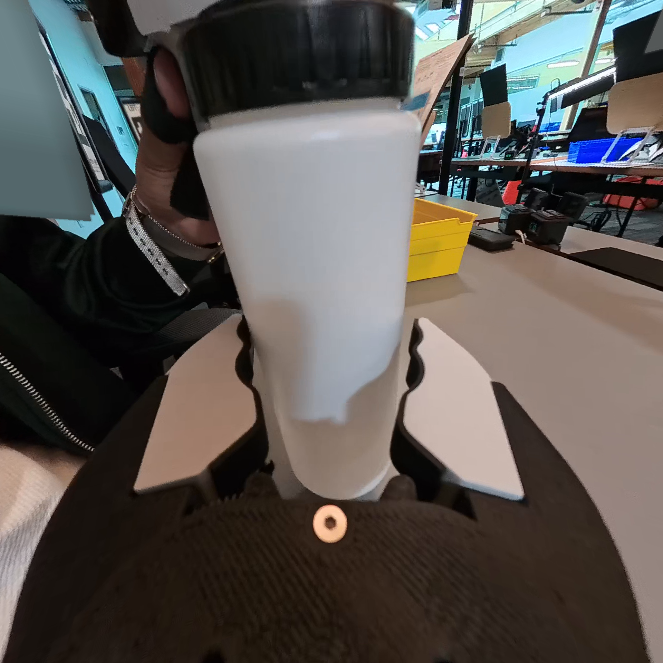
Of point x=568, y=155 and point x=303, y=80, the one sitting further away is point x=568, y=155.
distance from point x=213, y=448 to point x=185, y=475 is roughly 8 millimeters
From point x=348, y=227 to point x=303, y=80 it is 30 millimeters.
Behind point x=348, y=227, at a greater camera distance, sits point x=501, y=87, by 1991 millimeters.
In camera coordinates, point x=185, y=475 has a depth of 62 millimeters.
Along the camera's viewing axis, point x=286, y=360 is 94 millimeters out.
distance from point x=286, y=360 to point x=501, y=87 is roughly 2968 millimeters
Point x=213, y=448 is at a depth of 67 millimeters.
